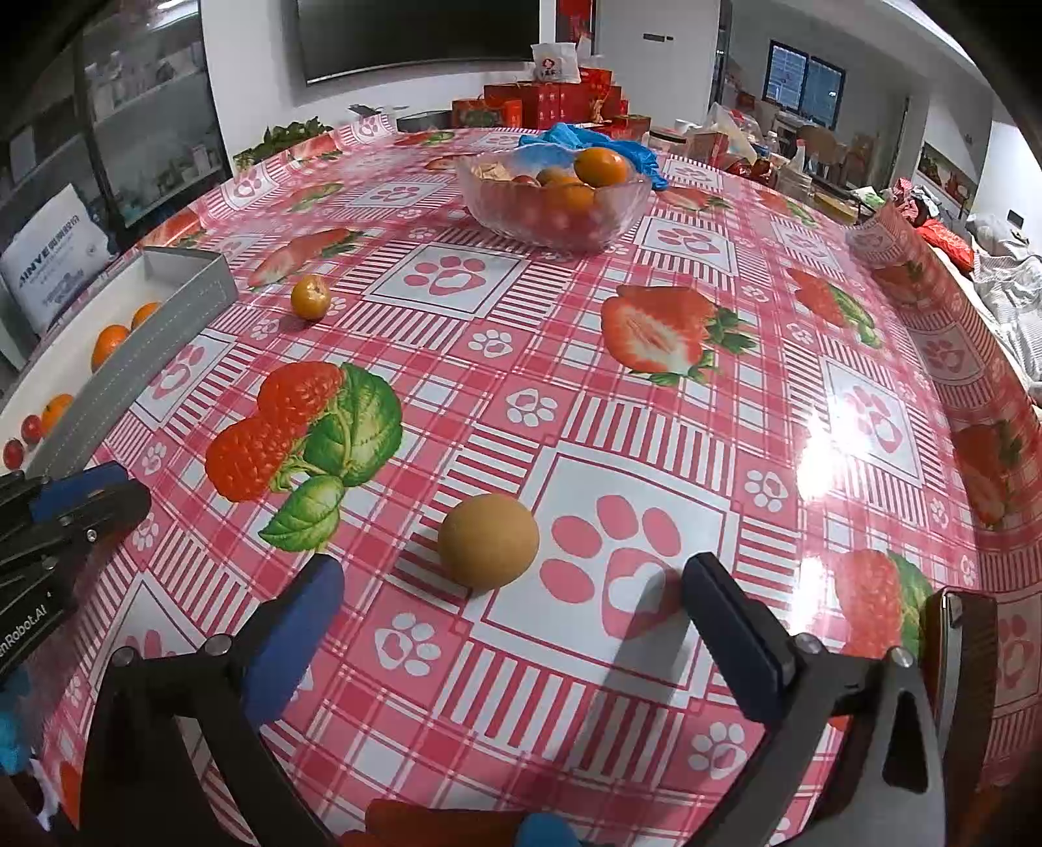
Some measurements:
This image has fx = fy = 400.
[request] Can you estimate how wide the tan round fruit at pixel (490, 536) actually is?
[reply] Close to 2.6 cm.
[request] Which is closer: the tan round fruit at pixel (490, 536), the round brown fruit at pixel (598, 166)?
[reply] The tan round fruit is closer to the camera.
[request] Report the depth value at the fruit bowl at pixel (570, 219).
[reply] Depth: 19.7 cm.
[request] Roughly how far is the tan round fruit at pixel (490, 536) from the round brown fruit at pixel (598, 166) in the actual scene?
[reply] About 25.2 cm apart.
